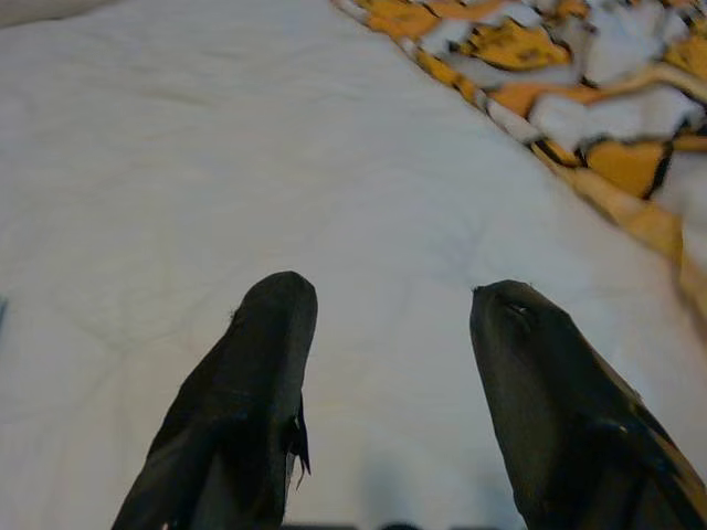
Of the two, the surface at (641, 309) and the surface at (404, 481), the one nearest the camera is the surface at (404, 481).
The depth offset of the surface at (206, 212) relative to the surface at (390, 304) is 8.7 centimeters.
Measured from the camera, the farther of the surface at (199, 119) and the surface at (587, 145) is the surface at (199, 119).
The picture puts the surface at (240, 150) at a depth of 44.1 centimeters.
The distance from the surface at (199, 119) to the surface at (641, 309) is 45.4 centimeters.
